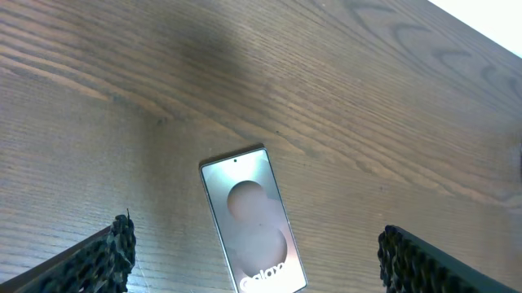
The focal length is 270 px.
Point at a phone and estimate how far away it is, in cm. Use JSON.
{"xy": [250, 219], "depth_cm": 28.4}
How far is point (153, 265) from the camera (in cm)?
24.8
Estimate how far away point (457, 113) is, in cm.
47.1
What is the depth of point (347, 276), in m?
0.329
